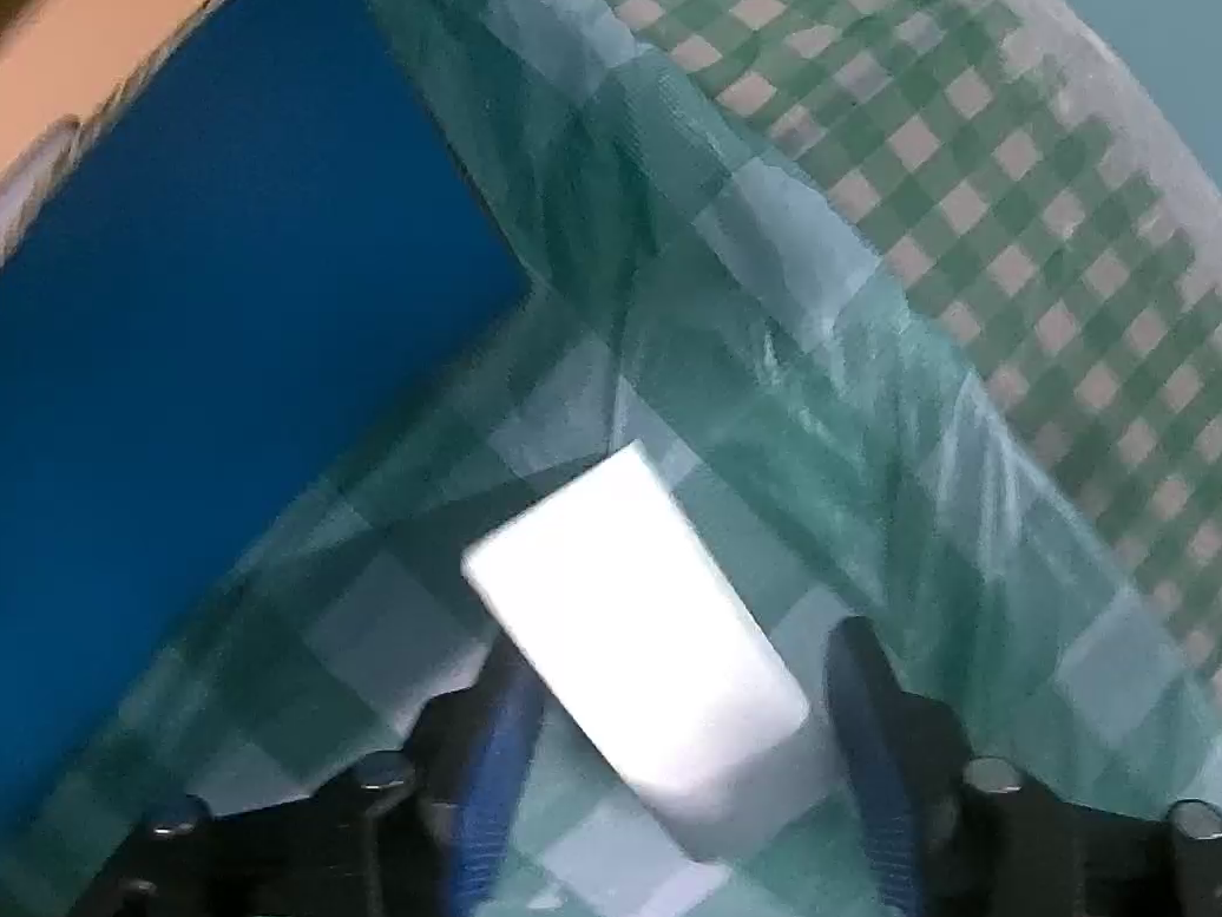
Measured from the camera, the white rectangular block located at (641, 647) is 9 centimetres away.
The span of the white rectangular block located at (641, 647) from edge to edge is 3 centimetres.
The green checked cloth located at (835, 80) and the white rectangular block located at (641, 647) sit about 48 centimetres from each other.
